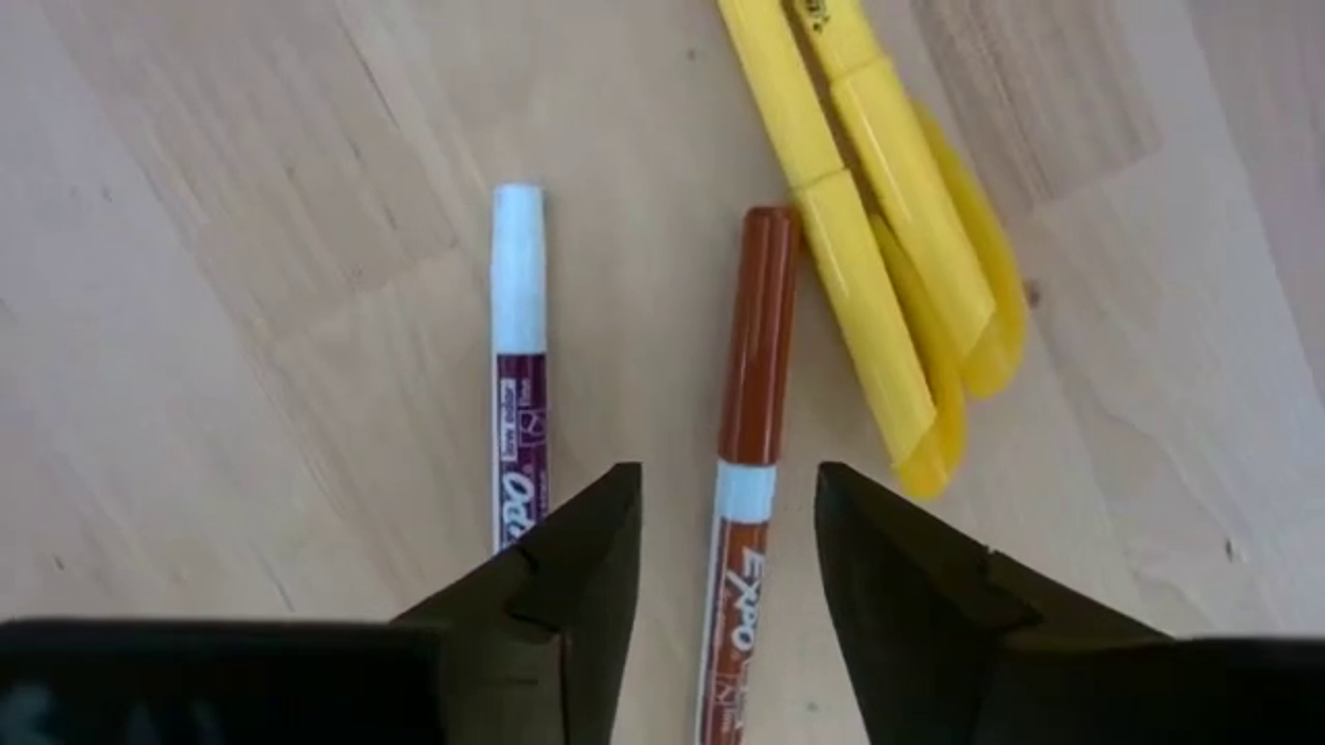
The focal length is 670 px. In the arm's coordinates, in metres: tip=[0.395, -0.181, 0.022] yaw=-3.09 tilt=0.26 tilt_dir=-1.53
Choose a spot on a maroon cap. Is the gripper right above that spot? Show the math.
Maroon cap: pixel (756, 354)
Going straight down, the gripper lands at: (724, 481)
Gap right in the picture: about 0.005 m
Gap up in the picture: about 0.023 m
Picture right, in the arm's axes = (cos(yaw), sin(yaw)) = (cos(-3.09), sin(-3.09)) = (-0.999, -0.052)
Picture up, in the arm's axes = (-sin(yaw), cos(yaw)) = (0.052, -0.999)
Move = gap right * picture right + gap up * picture up = 0.005 * (-0.999, -0.052) + 0.023 * (0.052, -0.999) = (-0.004, -0.023) m
Target = tip + move = (0.395, -0.181) + (-0.004, -0.023) = (0.391, -0.204) m
Length of the move = sqrt((-0.004)^2 + (-0.023)^2) = 0.023 m
Lined up (within 0.02 m)? 0.023 >= 0.02, so no
